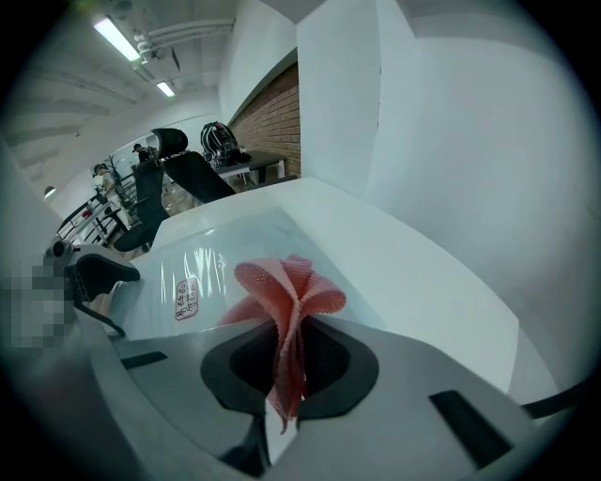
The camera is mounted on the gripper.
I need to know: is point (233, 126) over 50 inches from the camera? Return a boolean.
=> true
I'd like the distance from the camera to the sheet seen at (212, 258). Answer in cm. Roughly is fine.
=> 17 centimetres
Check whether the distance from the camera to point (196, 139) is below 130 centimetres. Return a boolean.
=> false
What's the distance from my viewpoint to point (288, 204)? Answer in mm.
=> 394 millimetres
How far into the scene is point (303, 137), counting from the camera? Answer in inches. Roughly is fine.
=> 22 inches
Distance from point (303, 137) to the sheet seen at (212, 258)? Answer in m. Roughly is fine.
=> 0.64 metres
